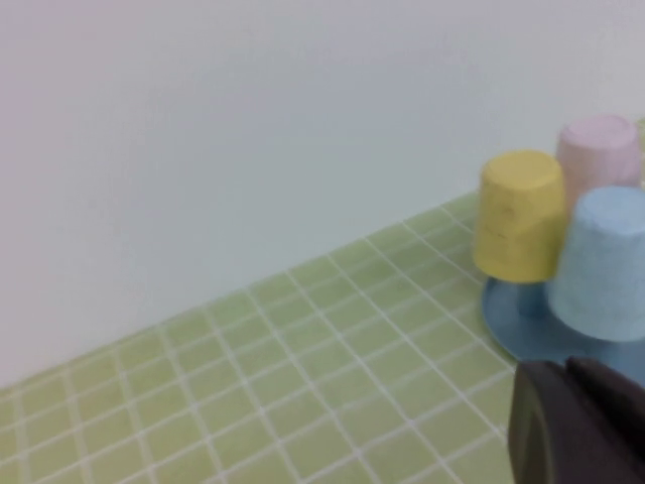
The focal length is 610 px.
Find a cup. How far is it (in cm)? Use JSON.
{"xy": [597, 289], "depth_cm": 42.9}
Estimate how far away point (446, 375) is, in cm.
50.1
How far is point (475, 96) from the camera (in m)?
0.672
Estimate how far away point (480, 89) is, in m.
0.670
